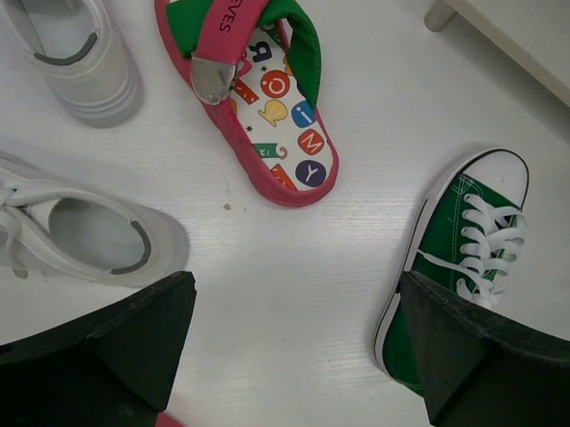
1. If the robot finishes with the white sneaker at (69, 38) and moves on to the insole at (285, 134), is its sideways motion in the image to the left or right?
Right
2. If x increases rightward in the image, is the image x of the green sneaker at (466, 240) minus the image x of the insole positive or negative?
Positive
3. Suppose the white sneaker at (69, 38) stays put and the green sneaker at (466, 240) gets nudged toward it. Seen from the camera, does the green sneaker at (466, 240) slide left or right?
Left
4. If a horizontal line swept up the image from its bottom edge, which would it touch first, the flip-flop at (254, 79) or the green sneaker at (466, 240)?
The green sneaker
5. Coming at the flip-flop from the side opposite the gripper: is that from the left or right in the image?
Left
